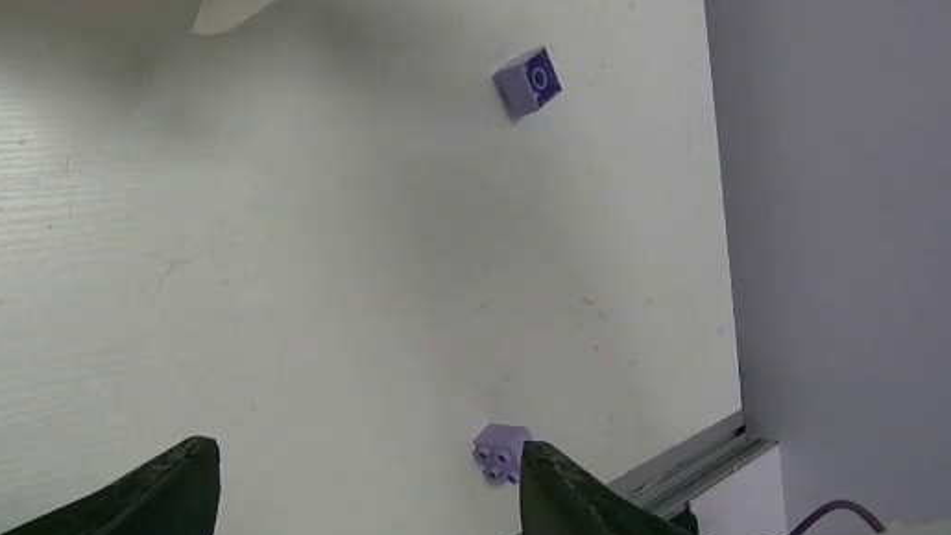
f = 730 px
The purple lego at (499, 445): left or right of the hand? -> right
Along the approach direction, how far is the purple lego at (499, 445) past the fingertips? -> 0.169 m
